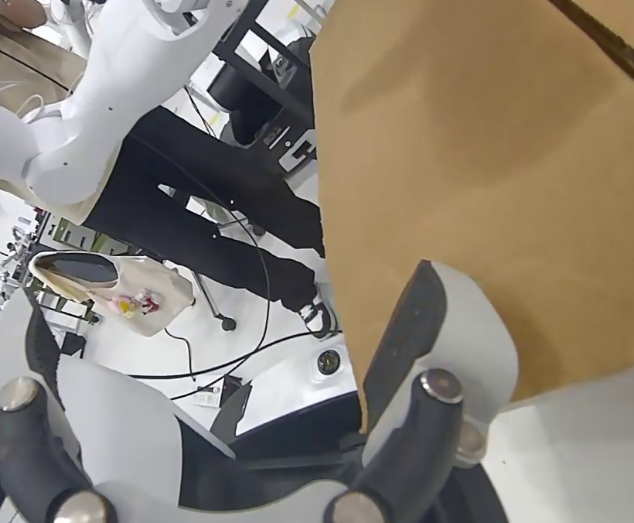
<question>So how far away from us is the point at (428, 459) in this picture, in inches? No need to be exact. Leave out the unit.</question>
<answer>3</answer>
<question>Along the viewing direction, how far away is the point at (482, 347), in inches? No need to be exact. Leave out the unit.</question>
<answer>3</answer>
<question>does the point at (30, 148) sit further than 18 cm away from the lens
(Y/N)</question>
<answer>Y</answer>
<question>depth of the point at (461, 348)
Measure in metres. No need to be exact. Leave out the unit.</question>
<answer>0.08</answer>
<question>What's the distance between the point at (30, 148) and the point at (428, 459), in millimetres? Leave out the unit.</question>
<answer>523</answer>
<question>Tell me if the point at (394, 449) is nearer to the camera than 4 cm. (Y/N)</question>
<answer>N</answer>
